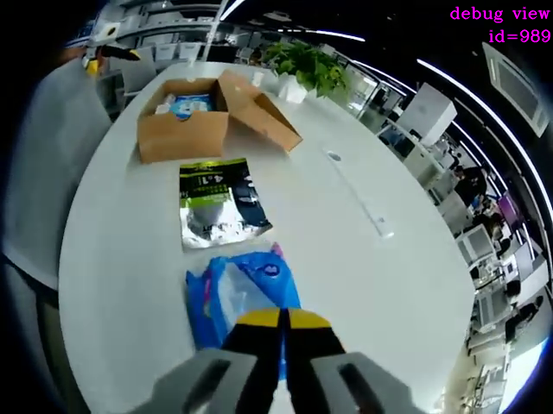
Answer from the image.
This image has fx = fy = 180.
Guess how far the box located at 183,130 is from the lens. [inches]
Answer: Roughly 9.0 in.
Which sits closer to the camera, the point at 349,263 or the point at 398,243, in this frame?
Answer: The point at 349,263 is the nearer one.
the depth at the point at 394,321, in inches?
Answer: Around 9.0 in.
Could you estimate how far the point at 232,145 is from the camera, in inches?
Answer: Around 13.3 in.
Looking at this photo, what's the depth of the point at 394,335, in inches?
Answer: Estimated at 8.4 in.
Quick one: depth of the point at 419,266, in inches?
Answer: Around 13.2 in.
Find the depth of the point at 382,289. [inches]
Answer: Maybe 10.2 in.
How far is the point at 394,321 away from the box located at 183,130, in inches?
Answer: 18.2 in
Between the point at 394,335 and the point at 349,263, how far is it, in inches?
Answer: Around 6.0 in, point to point.
